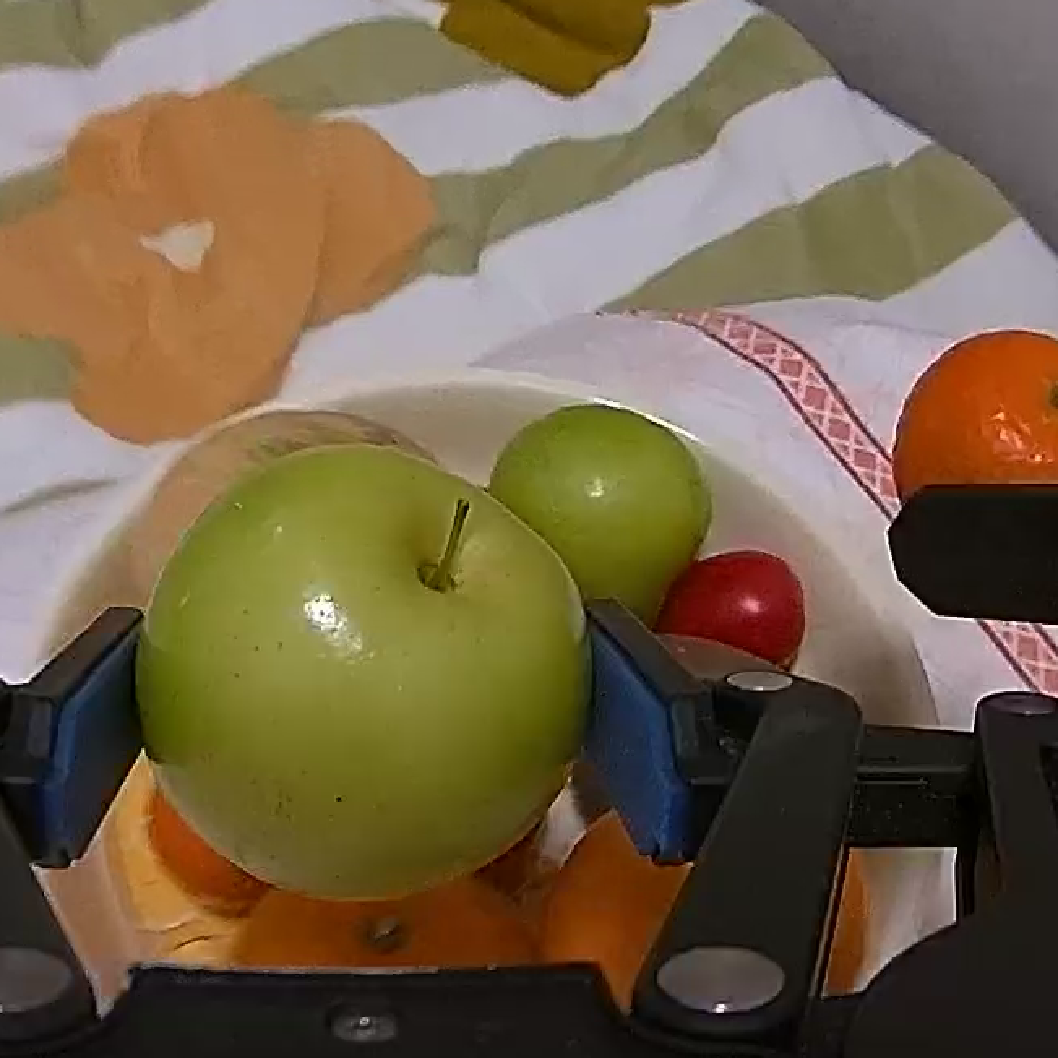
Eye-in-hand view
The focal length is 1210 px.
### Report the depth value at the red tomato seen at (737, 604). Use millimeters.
Approx. 257 millimeters

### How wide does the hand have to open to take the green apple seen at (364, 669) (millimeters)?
Approx. 50 millimeters

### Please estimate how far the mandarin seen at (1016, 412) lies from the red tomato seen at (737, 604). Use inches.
Approx. 4.7 inches

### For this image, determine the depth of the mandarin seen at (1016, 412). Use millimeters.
Approx. 148 millimeters

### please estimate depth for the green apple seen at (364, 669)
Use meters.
Approx. 0.118 meters

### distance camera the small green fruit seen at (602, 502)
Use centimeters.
Approx. 25.9 centimeters

